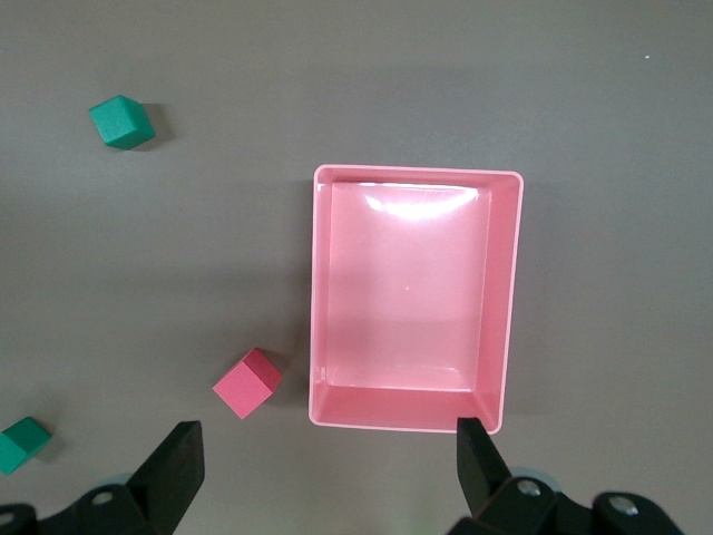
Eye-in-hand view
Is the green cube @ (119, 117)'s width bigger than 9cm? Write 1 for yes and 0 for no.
0
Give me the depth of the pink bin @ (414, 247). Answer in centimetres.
60.2cm or so.
